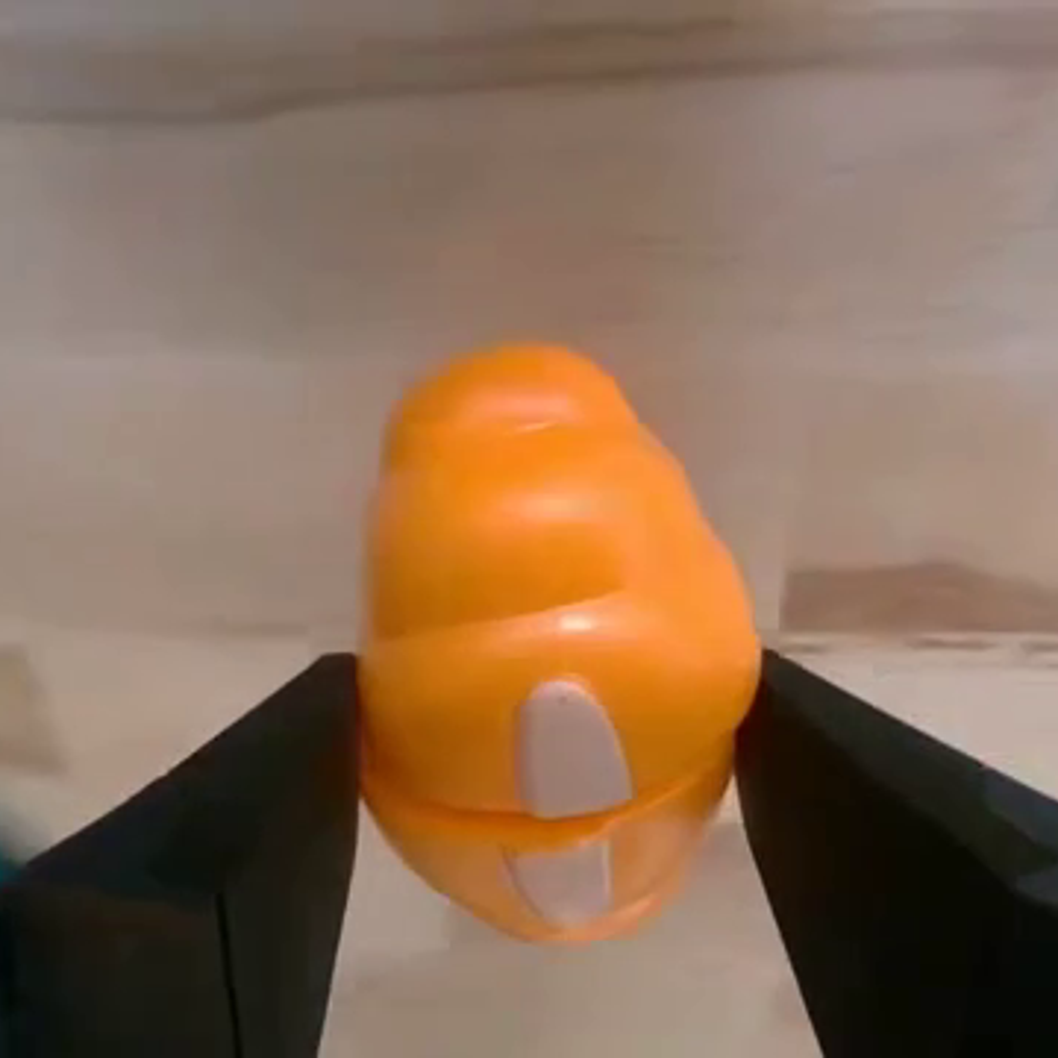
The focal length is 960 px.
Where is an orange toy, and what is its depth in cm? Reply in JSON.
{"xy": [556, 659], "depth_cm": 8.6}
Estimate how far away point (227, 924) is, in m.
0.062
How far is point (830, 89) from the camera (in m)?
0.111
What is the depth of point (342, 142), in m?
0.118
